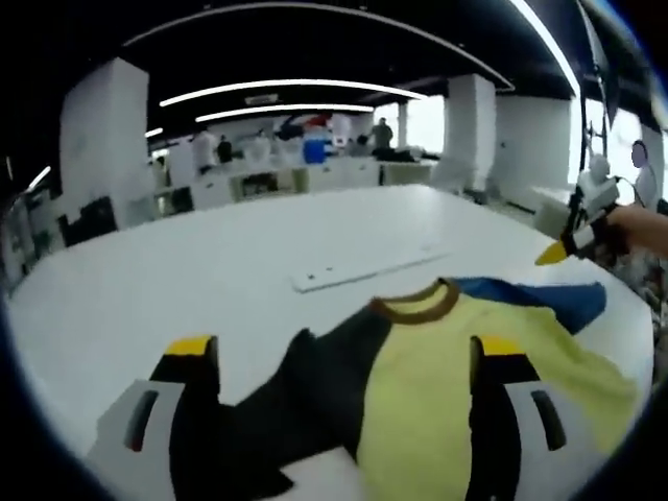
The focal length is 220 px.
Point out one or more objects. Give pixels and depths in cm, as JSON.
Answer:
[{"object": "white counter", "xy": [209, 270], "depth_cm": 35.4}, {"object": "shirt", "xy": [438, 365], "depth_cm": 18.1}, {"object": "thin white strip", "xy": [365, 267], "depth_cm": 36.6}]

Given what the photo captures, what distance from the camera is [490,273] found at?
0.330 metres

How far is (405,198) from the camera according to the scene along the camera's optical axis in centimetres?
79.5

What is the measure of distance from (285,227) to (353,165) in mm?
1849

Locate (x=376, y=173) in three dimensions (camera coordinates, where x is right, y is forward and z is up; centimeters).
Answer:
(37.2, 233.4, 78.3)

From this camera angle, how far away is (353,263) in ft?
1.241

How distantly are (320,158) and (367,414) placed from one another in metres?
2.343

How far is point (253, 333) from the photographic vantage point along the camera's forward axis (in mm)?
233

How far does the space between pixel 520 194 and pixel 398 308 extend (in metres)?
4.818

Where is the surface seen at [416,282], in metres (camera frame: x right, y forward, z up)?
(0.114, 0.323, -0.057)

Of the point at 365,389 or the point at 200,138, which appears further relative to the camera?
the point at 200,138

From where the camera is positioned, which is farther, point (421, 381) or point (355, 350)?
point (355, 350)

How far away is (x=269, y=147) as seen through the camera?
6.290 feet

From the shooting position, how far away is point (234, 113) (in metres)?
4.814

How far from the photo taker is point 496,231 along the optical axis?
509 mm

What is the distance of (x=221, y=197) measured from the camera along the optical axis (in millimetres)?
1837

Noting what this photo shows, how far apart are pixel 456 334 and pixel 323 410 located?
167 mm

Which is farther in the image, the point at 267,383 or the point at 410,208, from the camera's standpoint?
the point at 410,208
